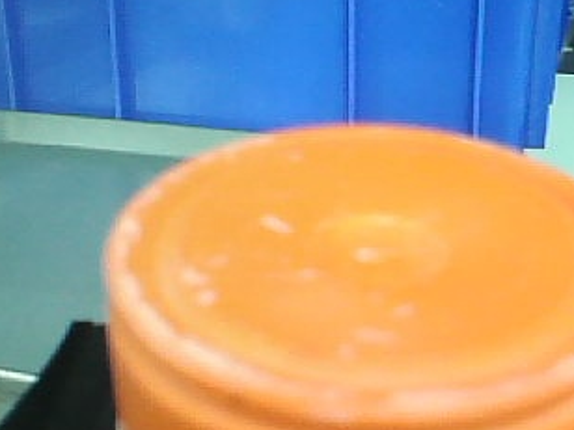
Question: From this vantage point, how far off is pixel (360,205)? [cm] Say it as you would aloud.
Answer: nine centimetres

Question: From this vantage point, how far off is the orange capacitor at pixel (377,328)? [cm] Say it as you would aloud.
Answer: eight centimetres

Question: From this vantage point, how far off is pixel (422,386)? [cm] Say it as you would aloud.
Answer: seven centimetres

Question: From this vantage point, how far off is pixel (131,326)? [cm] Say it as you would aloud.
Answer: eight centimetres

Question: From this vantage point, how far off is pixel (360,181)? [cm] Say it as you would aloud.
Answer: ten centimetres

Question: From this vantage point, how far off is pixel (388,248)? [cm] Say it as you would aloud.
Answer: nine centimetres

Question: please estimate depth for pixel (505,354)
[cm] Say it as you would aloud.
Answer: seven centimetres

